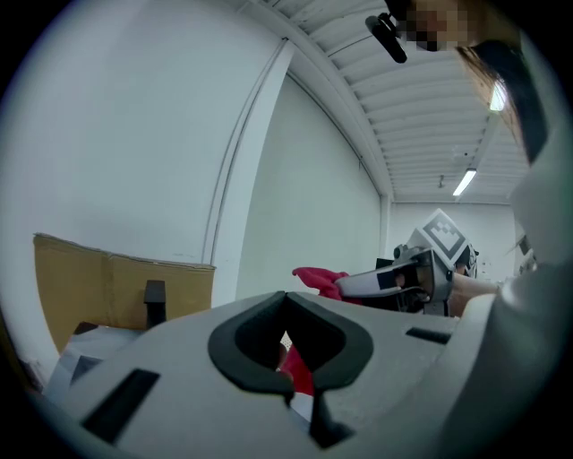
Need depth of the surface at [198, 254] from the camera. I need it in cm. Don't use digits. thirty-eight centimetres
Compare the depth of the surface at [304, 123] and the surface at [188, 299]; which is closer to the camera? the surface at [188, 299]
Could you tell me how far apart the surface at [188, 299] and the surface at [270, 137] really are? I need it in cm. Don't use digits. ninety-four centimetres
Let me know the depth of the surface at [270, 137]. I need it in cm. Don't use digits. seventy-eight centimetres
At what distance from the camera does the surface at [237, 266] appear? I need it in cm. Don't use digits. forty-five centimetres
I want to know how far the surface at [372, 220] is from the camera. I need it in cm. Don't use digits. two hundred sixty-three centimetres
